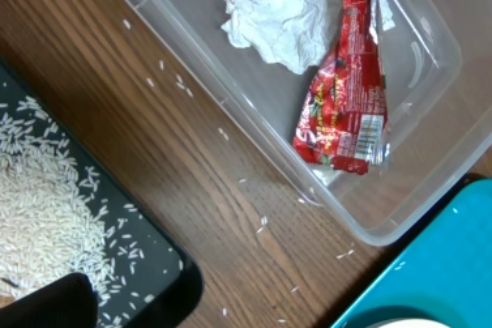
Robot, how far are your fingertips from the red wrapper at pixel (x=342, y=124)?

8.9 inches

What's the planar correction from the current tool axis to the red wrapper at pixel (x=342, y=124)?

1.3 inches right, then 2.0 inches down

